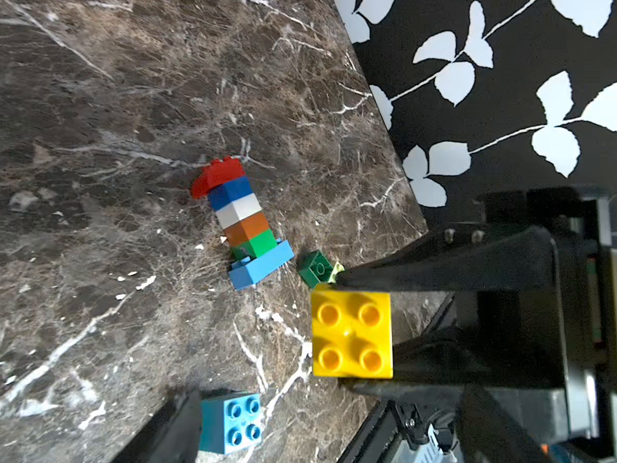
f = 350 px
Q1. Planning a pinch grasp on the yellow brick near [351, 318]: how wide is it?
1) 3 centimeters 2) 2 centimeters 3) 6 centimeters
A1. 1

